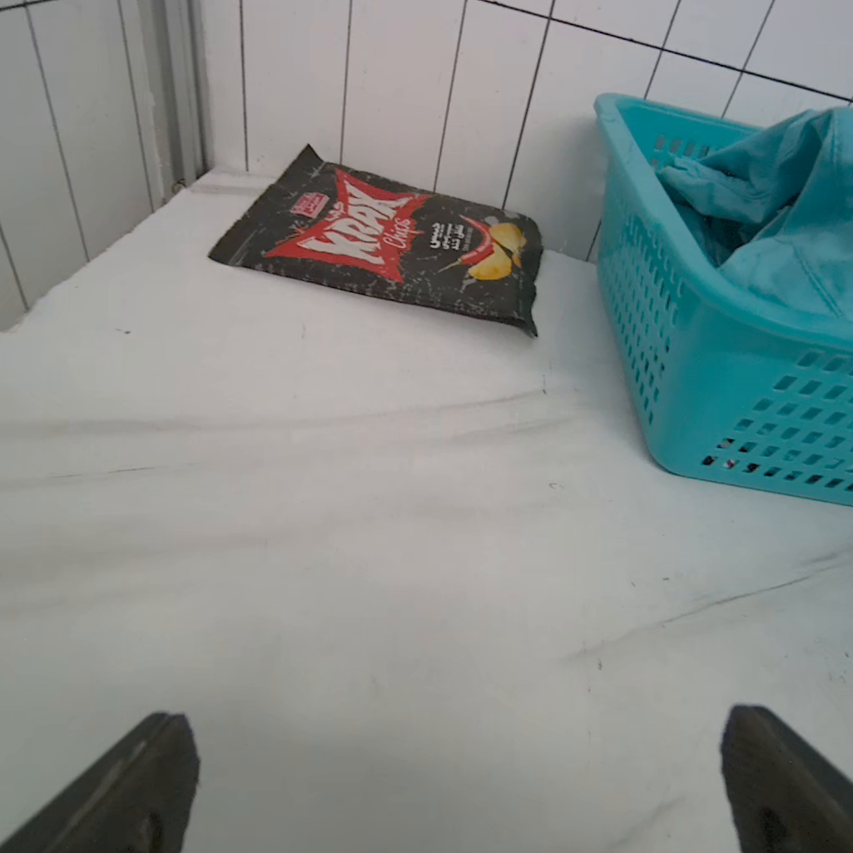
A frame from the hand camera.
Operator: In the wrist camera image, what side-to-side and up-down translation aligns the tool tip with the cloth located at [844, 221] in metres? Round it.
Robot: 0.19 m right, then 0.04 m up
Operator: What's the forward offset of the cloth from the fingertips along the tool axis in metres? Round it.
Robot: 0.20 m
